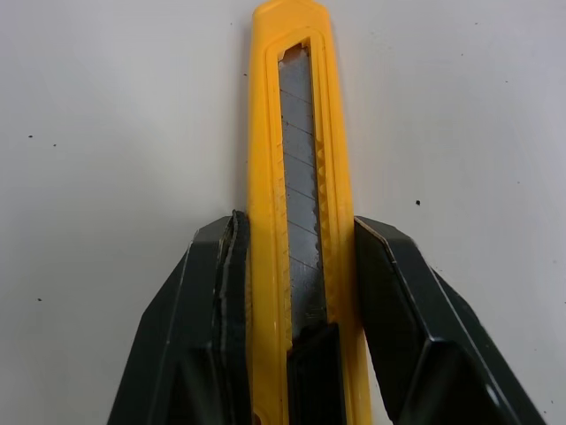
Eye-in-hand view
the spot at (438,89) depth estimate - 11.3 cm.
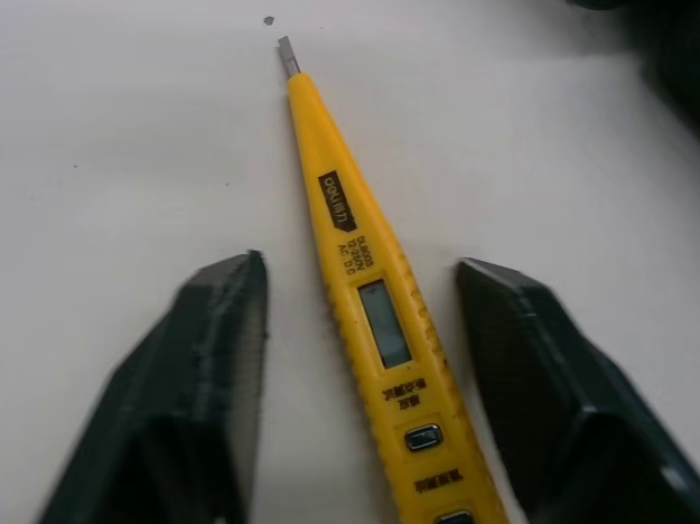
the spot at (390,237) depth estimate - 9.5 cm.
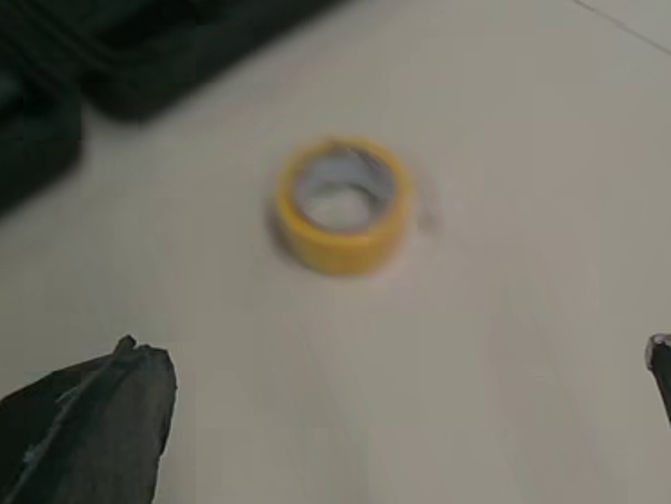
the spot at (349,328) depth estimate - 22.3 cm.
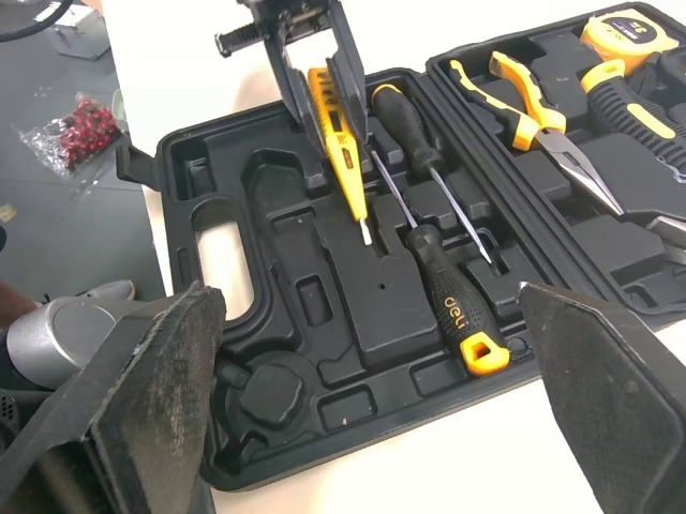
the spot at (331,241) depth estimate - 23.4 cm.
